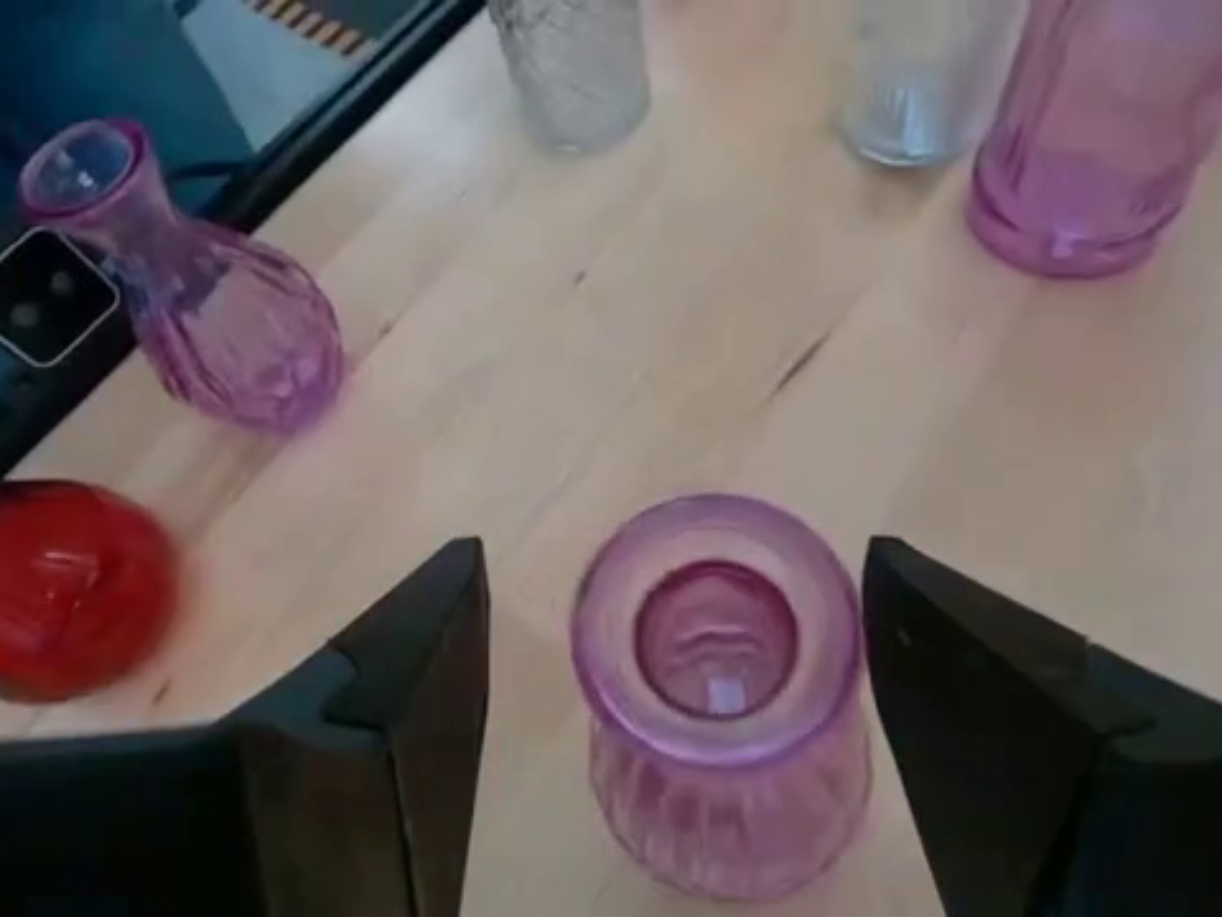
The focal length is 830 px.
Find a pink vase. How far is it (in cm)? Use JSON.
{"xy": [1131, 77], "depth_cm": 22.3}
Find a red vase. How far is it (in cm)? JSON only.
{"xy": [21, 569], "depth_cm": 23.0}
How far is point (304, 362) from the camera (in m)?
0.277
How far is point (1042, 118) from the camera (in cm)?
24.4
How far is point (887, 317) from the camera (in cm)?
28.1
